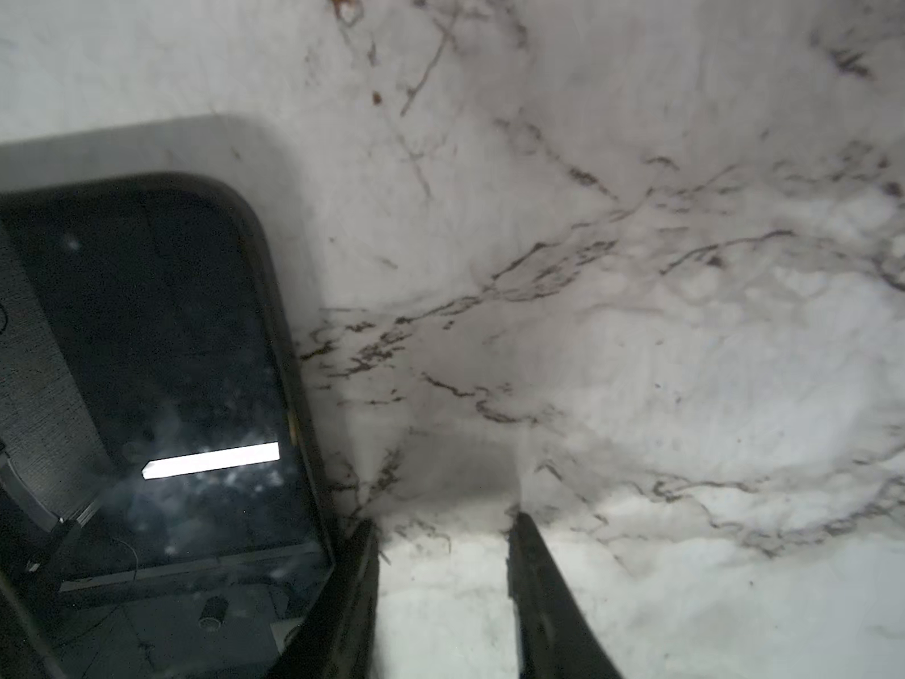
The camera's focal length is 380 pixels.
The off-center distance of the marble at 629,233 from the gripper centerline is four centimetres right.
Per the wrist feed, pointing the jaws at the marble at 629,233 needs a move up.
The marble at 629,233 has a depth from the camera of eight centimetres.
